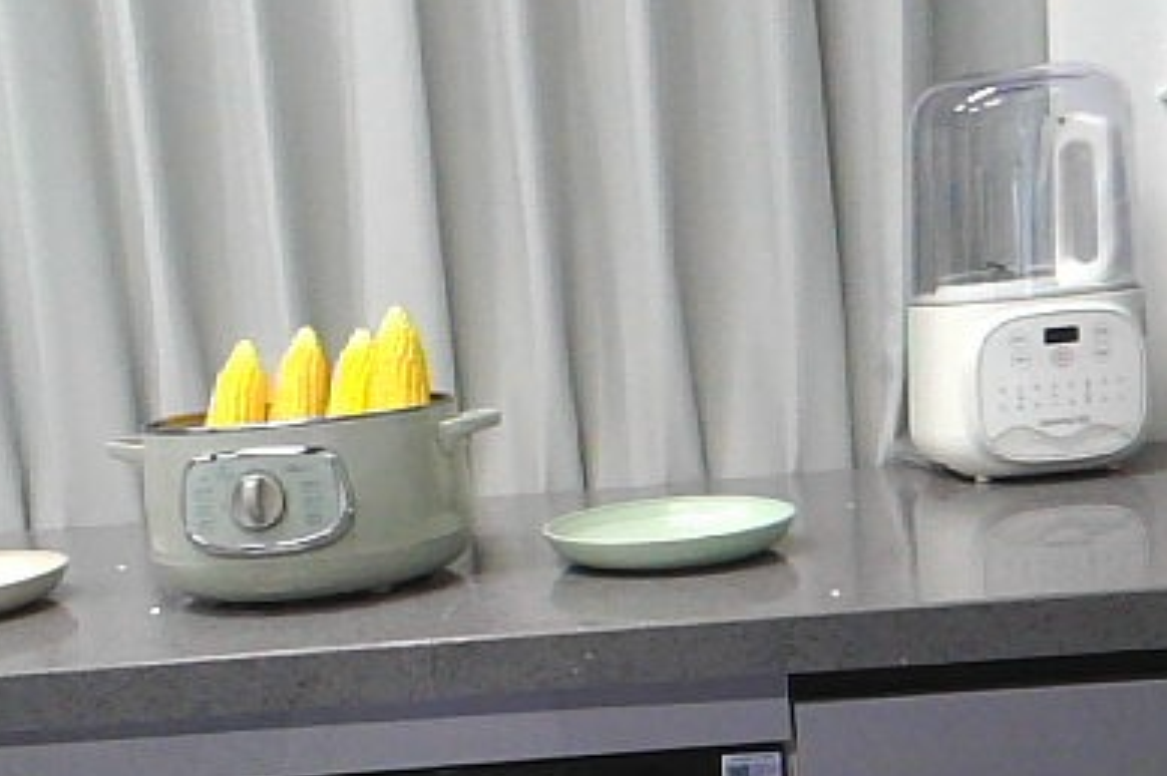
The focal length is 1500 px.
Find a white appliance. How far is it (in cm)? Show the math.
Pixel: (1027, 374)
Edge pixels: (1022, 70), (1022, 473)
Size in pixels = 473 - 70 = 403 px
Physical size: about 36.2 cm
Depth = focal length * physical size / size in pixels = 1500 * 36.2 / 403 = 134.7 cm
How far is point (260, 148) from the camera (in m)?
1.51
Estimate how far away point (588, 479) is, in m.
1.59
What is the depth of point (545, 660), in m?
0.95
